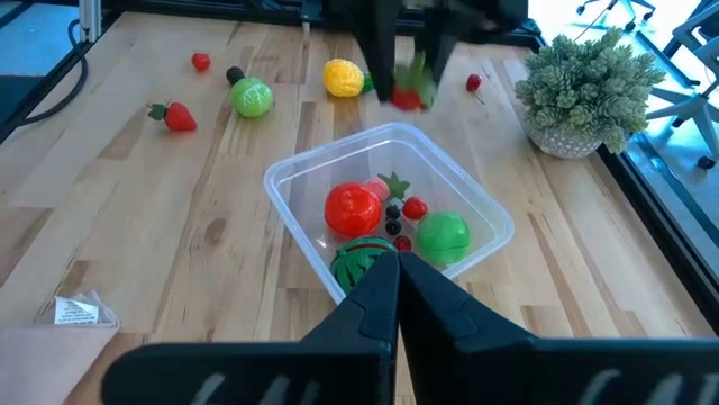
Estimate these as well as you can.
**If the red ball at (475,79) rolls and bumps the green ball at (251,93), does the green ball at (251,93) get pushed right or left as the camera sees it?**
Left

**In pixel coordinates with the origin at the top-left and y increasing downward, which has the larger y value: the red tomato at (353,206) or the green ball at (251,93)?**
The red tomato

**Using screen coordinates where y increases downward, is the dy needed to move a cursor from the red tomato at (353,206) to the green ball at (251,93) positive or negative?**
Negative

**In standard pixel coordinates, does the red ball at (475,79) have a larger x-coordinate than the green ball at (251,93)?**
Yes

